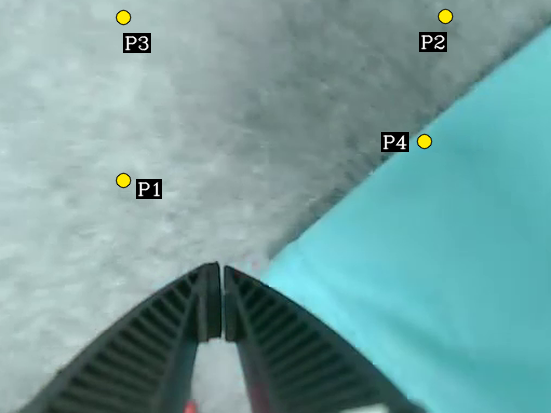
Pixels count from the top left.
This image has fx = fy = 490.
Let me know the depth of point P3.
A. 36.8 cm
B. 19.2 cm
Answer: B
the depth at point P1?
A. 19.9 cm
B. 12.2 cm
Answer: A
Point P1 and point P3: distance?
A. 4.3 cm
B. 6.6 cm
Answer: B
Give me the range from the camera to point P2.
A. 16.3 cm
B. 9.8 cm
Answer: A
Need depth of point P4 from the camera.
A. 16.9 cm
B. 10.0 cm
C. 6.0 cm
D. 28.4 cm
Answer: A
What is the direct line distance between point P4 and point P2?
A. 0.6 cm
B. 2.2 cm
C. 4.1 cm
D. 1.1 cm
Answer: C
